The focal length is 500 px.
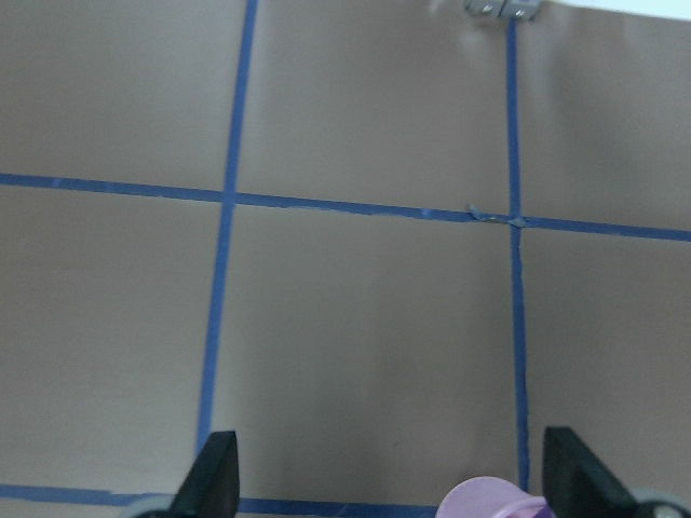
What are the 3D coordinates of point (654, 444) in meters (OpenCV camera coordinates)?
(0.245, 0.147, 0.399)

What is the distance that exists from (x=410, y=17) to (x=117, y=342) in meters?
0.39

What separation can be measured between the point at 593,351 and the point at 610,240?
3.96 inches

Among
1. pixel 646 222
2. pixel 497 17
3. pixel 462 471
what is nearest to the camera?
pixel 462 471

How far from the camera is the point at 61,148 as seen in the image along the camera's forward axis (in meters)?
0.42

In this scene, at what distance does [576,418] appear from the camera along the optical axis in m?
0.40

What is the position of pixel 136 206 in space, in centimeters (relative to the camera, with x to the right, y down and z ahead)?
(-17.6, -4.5, 41.6)

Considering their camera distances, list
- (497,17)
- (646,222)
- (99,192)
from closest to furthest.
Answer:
(99,192)
(646,222)
(497,17)

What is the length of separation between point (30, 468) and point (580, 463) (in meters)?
0.39

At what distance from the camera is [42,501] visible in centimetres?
35.7

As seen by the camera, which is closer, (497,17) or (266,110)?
(266,110)

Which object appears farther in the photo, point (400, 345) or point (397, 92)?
point (397, 92)

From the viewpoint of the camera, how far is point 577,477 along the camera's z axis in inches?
4.57

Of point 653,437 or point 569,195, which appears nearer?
point 653,437

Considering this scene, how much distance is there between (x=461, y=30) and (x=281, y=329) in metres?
0.33

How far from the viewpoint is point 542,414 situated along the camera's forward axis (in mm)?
398

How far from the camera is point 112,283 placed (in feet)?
1.31

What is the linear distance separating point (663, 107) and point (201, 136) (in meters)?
0.43

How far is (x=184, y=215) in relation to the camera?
0.42 m

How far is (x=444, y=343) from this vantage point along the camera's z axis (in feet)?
1.33

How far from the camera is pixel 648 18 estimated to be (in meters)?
0.51

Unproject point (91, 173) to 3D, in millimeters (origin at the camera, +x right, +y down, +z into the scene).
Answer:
(-216, -74, 420)

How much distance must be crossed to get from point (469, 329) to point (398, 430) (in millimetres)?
98
